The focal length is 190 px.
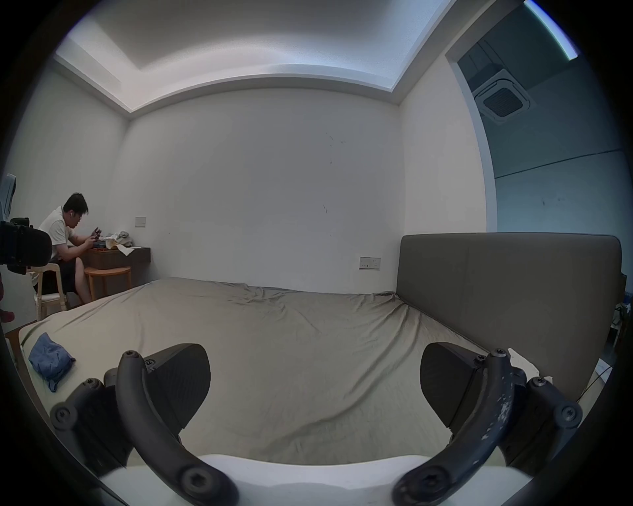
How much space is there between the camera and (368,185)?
1.427 meters

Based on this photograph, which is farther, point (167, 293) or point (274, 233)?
point (274, 233)

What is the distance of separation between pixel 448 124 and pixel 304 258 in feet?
4.651

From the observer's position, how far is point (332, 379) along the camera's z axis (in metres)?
0.472

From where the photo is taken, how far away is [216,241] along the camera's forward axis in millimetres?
1372

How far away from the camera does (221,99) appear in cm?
126.6

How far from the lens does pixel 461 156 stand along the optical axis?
76.4 cm

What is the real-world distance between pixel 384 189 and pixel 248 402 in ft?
5.219

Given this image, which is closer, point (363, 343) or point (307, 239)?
point (363, 343)

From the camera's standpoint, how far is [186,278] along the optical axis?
1.356 m

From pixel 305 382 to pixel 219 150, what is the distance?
1.719 m

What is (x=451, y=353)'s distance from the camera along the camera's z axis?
0.198 ft

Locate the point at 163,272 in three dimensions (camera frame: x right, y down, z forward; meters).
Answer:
(-1.418, 0.175, 1.350)

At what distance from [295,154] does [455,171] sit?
1.167m

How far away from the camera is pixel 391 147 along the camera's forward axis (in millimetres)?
1414

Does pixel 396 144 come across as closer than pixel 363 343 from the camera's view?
No

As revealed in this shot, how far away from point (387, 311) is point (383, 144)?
4.513 feet

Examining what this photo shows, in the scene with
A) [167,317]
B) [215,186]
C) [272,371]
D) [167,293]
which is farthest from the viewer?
[215,186]

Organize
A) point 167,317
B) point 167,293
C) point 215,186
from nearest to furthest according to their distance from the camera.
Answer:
1. point 167,317
2. point 167,293
3. point 215,186

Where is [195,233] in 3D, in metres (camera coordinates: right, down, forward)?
(-1.012, -0.172, 1.353)

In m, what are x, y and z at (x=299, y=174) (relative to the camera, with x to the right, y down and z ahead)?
(-0.138, -0.624, 1.387)

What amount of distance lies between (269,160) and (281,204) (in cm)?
38.3

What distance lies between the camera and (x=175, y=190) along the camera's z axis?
1.306 m
